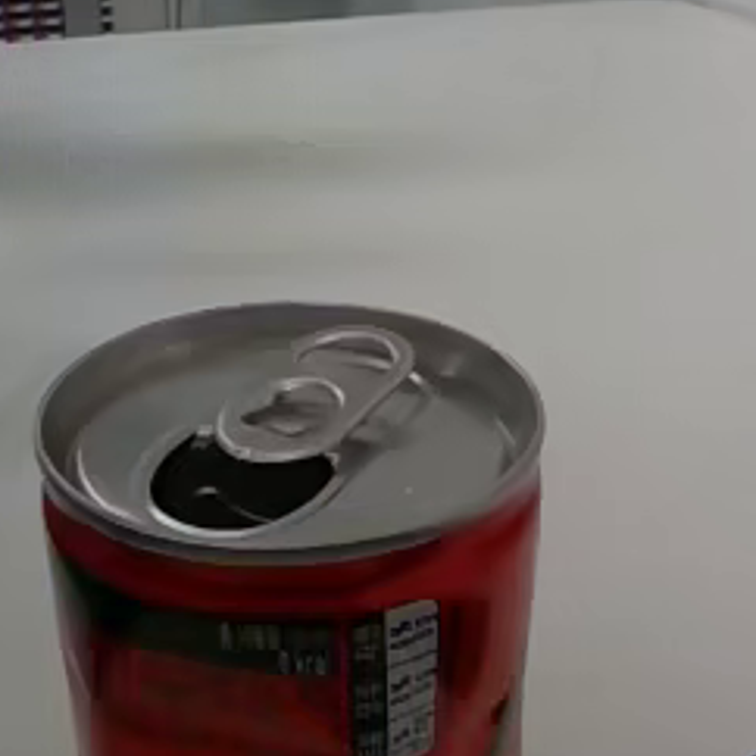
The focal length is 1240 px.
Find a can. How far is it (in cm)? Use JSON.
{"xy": [298, 613], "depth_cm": 10.9}
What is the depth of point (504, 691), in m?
0.128
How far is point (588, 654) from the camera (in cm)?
25.1
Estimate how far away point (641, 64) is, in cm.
70.8
